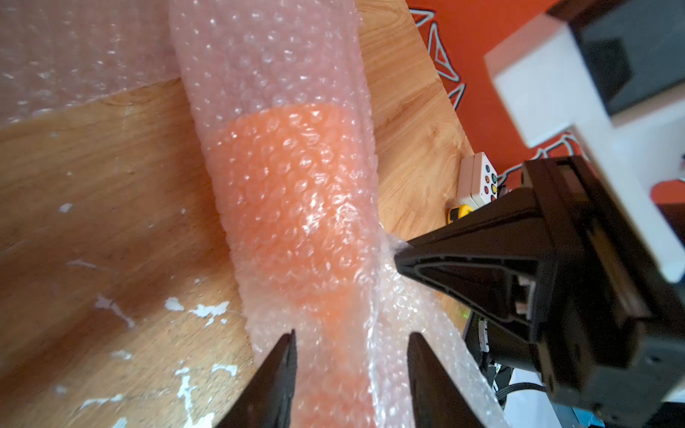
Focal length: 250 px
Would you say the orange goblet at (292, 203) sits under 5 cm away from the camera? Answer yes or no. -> No.
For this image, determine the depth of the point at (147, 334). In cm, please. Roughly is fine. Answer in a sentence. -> Measured from the camera, the point at (147, 334) is 13 cm away.
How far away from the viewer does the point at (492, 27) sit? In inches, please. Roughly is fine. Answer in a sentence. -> Looking through the camera, the point at (492, 27) is about 16 in away.
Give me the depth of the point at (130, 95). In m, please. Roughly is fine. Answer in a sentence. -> From where the picture was taken, the point at (130, 95) is about 0.15 m away.
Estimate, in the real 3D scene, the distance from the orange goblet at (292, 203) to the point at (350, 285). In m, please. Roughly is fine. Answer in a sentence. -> The point at (350, 285) lies at a distance from the orange goblet at (292, 203) of about 0.05 m.
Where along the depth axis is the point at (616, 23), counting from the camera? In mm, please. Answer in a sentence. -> In this image, the depth of the point at (616, 23) is roughly 61 mm.
